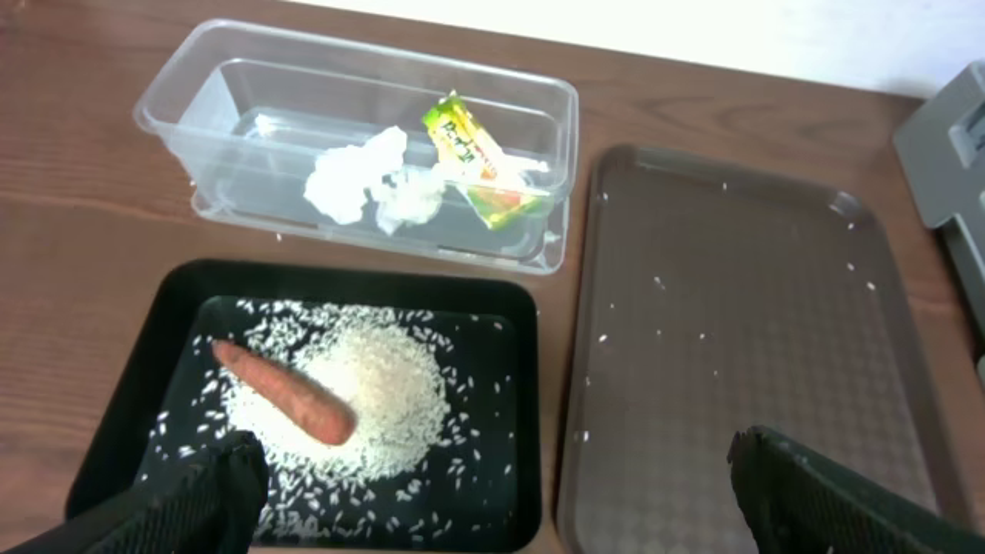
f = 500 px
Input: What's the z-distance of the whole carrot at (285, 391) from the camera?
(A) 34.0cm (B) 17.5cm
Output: A
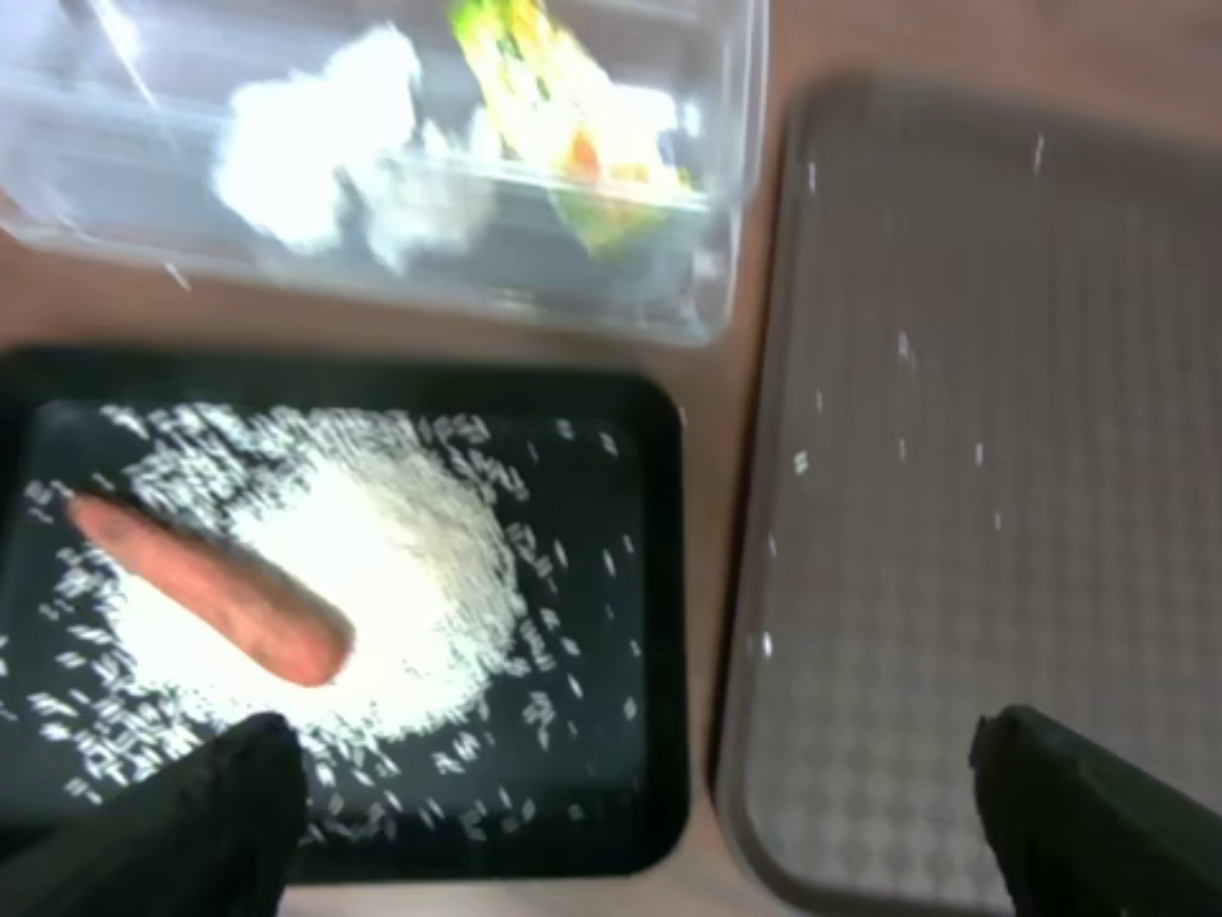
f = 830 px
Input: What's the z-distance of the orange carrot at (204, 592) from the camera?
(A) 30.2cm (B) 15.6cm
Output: A
